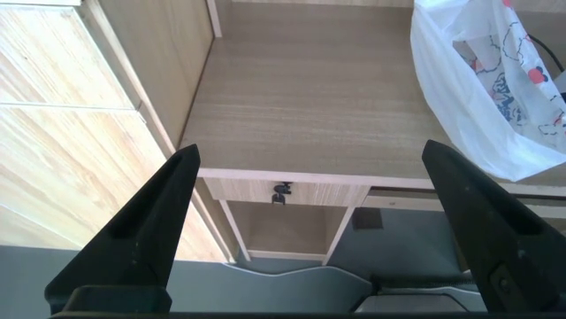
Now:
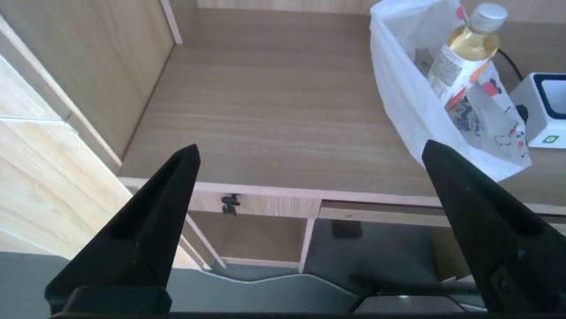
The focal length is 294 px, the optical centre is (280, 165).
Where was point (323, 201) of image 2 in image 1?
[371, 188]
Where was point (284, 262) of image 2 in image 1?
[309, 254]
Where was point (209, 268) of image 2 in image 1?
[233, 261]
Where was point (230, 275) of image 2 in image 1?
[254, 268]
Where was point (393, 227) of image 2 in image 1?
[413, 219]
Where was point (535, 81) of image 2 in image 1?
out of view
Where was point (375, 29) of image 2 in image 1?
[418, 20]
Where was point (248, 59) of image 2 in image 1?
[288, 52]
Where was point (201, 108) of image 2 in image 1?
[248, 99]
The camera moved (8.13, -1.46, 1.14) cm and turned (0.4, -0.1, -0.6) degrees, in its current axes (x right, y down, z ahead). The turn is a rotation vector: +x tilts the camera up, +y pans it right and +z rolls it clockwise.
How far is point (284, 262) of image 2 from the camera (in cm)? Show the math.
In image 1: (309, 254)
Lens distortion: small
Without the rotation = (309, 254) rotated by (-0.4, 0.1, 0.6) degrees = (309, 257)
Parallax in x = 309 − 284 = 25 px
Pixels from centre = 309 − 280 = 29 px
Depth = (focal length × move right − pixels from centre × move ahead) / parallax = (294 × 8.13 − 29 × 1.14) / 25 = (2390.22 − 33.06) / 25 = 2357.16 / 25 = 94.3 cm
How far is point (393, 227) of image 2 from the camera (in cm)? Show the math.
In image 1: (413, 219)
Lens distortion: small
Without the rotation = (413, 219) rotated by (-0.4, 0.1, 0.6) degrees = (413, 223)
Parallax in x = 413 − 393 = 20 px
Pixels from centre = 413 − 280 = 133 px
Depth = (focal length × move right − pixels from centre × move ahead) / parallax = (294 × 8.13 − 133 × 1.14) / 20 = (2390.22 − 151.62) / 20 = 2238.6 / 20 = 111.9 cm
